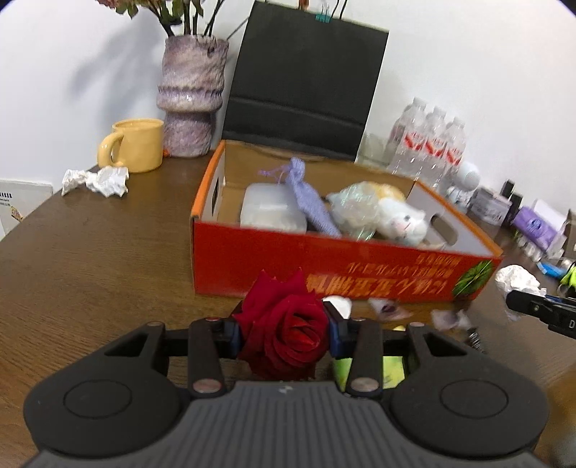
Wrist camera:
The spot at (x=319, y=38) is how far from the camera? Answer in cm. 37.4cm.
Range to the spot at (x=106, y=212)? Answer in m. 0.279m.
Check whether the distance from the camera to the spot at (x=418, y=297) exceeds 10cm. Yes.
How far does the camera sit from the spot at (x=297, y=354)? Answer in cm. 11.3cm.
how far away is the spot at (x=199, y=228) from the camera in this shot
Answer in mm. 173mm.
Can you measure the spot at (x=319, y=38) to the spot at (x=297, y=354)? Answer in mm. 488mm.
